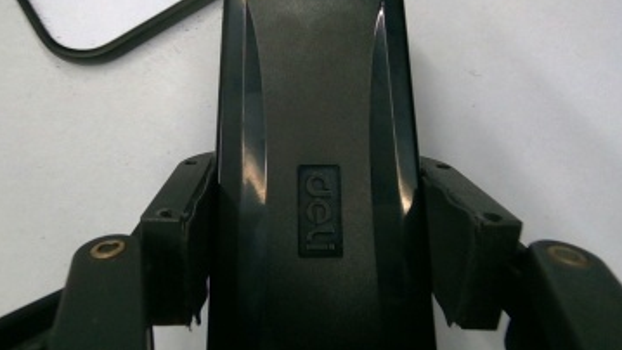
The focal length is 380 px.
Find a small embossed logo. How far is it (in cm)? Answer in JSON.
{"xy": [321, 224], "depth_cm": 7.6}
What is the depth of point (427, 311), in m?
0.071
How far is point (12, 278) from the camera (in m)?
0.112
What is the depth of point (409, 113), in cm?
8.1
